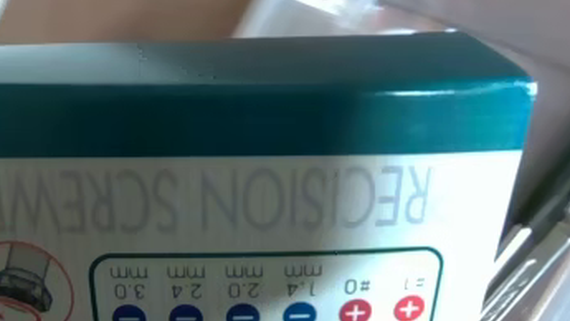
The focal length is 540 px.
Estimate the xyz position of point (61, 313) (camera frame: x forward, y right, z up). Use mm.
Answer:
(56, -25, -17)

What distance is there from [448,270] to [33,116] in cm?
4.6

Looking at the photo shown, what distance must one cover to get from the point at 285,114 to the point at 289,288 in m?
0.019

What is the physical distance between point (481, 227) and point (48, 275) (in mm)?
46

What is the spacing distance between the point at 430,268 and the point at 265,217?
0.063 feet

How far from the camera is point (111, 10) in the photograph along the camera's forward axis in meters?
0.389

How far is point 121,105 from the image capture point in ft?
0.164

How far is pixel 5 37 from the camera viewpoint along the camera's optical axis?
1.360ft

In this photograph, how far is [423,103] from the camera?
0.053 m

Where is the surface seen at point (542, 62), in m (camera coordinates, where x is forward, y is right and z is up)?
(0.304, 0.134, 0.051)

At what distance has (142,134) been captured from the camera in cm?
5.1

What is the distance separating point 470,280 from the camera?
0.201ft

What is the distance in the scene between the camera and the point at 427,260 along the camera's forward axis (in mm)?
59

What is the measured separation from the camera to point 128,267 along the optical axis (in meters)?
0.055

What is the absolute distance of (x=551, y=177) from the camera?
28.5 centimetres

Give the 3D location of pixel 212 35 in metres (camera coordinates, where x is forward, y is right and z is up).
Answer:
(0.362, -0.050, 0.083)
